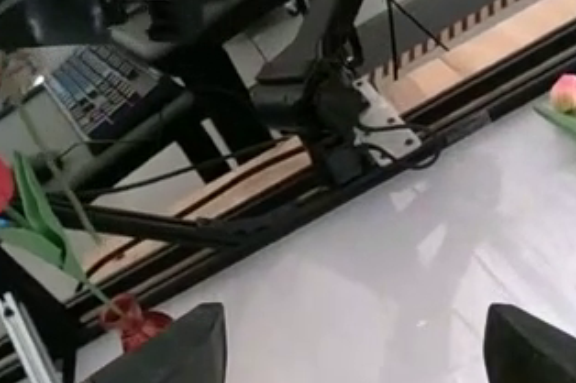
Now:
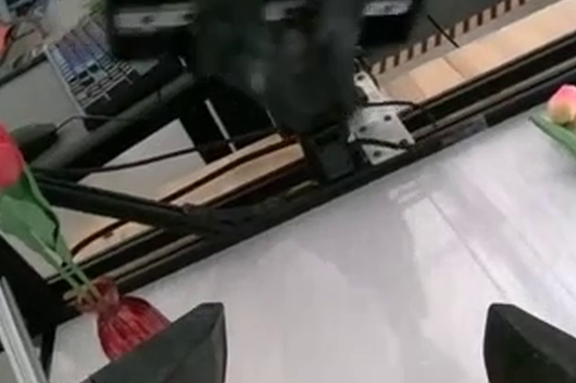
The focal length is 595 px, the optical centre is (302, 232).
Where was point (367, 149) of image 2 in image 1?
[373, 153]
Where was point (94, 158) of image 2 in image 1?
[102, 181]
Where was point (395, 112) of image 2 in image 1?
[398, 114]
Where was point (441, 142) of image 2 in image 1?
[446, 139]
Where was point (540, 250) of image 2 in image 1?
[556, 236]
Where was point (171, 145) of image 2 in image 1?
[172, 165]
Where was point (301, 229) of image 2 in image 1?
[315, 235]
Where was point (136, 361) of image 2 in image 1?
on the gripper
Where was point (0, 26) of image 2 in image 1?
out of view
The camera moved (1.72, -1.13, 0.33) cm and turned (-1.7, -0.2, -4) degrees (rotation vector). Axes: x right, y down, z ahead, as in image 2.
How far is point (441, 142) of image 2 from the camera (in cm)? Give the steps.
Match in image 1: (446, 139)
Lens distortion: small
Corrected for the turn = (446, 139) rotated by (1.7, 0.2, 4) degrees = (456, 131)
Disparity in x = 456 − 441 = 15 px
Pixels from centre = 456 − 302 = 154 px
Depth = (focal length × move right − pixels from centre × move ahead) ÷ disparity = (595 × 1.72 − 154 × 0.33) ÷ 15 = (1023.4 − 50.82) ÷ 15 = 972.58 ÷ 15 = 64.8 cm
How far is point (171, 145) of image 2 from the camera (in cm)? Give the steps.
Match in image 1: (172, 165)
Lens distortion: small
Corrected for the turn = (172, 165) rotated by (1.7, 0.2, 4) degrees = (179, 138)
Disparity in x = 179 − 171 = 8 px, too small to triangulate
Depth ≈ 97.3 cm
